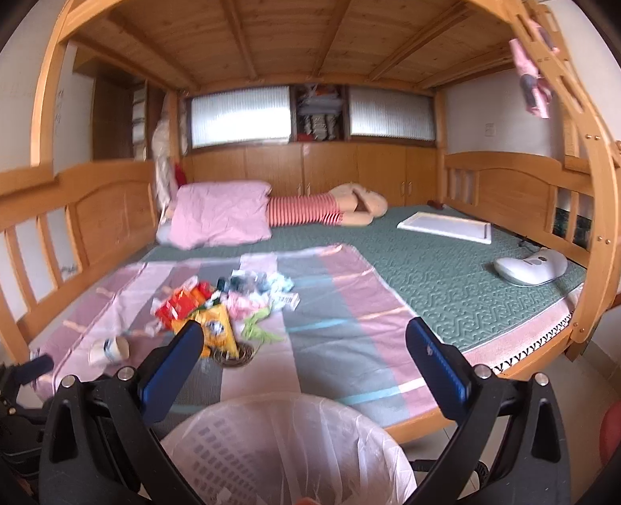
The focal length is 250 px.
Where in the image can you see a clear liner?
(285, 450)

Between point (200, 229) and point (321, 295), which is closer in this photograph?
point (321, 295)

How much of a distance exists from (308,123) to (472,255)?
1399 millimetres

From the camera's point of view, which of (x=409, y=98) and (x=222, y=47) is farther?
(x=409, y=98)

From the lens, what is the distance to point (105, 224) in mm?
698

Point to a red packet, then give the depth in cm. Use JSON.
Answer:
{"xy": [177, 307], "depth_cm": 46.6}

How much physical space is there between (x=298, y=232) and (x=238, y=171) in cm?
69.7

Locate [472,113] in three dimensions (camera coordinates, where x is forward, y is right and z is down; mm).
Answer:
(1169, 1088, -921)

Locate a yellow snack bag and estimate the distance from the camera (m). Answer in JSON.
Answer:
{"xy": [217, 331], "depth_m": 0.434}

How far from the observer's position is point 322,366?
1.277 ft

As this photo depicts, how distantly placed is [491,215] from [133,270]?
5.996 ft

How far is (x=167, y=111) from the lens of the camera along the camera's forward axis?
4.457 ft

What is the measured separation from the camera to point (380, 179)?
1636 millimetres

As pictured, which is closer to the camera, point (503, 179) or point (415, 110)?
point (503, 179)

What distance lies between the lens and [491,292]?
54.2cm

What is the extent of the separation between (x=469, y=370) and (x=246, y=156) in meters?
1.644

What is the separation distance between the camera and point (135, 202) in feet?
3.037

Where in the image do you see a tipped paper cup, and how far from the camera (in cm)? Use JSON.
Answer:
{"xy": [108, 350], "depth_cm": 32.5}

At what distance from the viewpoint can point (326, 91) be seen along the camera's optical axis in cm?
161.4

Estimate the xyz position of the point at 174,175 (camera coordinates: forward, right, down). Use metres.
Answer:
(1.271, -0.828, -0.471)

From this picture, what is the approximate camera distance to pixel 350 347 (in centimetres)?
42.9
